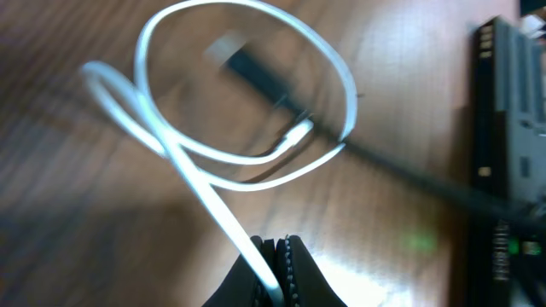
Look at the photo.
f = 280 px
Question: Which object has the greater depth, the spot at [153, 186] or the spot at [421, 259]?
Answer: The spot at [421, 259]

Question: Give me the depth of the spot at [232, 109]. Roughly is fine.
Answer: 15cm

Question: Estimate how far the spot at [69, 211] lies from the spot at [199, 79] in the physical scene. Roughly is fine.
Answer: 9cm

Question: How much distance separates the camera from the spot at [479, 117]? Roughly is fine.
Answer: 22cm

